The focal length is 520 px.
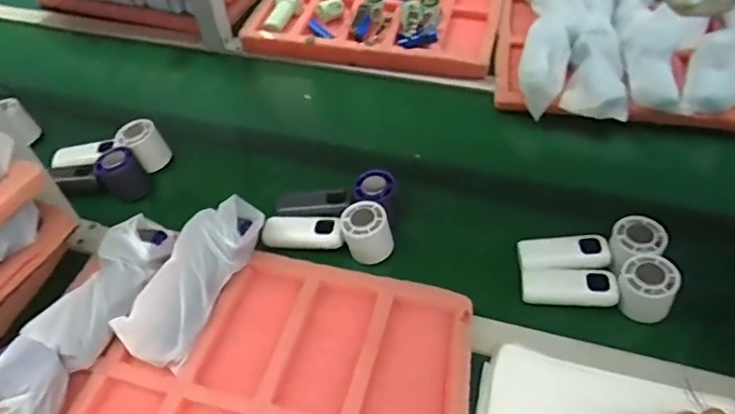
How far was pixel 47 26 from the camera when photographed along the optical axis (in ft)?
3.355

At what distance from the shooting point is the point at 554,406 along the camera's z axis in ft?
1.587

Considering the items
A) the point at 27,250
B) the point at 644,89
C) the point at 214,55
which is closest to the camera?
the point at 27,250

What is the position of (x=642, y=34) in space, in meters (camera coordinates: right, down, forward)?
(0.373, -0.234, 0.710)

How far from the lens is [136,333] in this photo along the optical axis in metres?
0.503

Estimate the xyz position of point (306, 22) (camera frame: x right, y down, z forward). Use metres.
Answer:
(-0.107, -0.324, 0.919)

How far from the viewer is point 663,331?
57.5cm

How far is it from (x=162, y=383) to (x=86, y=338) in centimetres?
8.3

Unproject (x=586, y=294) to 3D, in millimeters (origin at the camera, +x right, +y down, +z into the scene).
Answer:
(232, 93, 556)

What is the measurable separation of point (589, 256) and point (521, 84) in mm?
305

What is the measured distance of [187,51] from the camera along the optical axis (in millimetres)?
964

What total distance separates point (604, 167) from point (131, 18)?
88.8 cm

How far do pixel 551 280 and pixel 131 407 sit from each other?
1.473ft

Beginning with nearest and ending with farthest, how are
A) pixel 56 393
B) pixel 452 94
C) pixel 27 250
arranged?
pixel 56 393 < pixel 27 250 < pixel 452 94

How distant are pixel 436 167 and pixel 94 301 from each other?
42.4 centimetres

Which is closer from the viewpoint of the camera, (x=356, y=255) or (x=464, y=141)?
(x=356, y=255)

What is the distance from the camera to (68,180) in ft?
2.272

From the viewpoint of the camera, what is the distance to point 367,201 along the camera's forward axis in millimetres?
621

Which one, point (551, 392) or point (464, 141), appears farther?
point (464, 141)

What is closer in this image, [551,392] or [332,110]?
[551,392]

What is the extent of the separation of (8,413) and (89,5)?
83.2cm

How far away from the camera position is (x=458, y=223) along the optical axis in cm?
65.3

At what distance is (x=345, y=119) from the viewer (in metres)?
0.871
